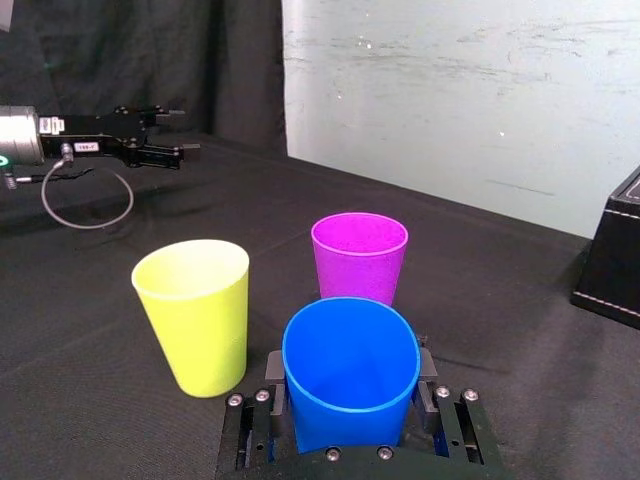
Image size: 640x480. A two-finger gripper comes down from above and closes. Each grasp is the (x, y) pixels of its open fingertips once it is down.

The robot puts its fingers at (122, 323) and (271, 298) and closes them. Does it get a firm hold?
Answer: Yes

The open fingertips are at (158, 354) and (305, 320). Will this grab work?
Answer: No

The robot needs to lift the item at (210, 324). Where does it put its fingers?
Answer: [[123, 324], [269, 293]]

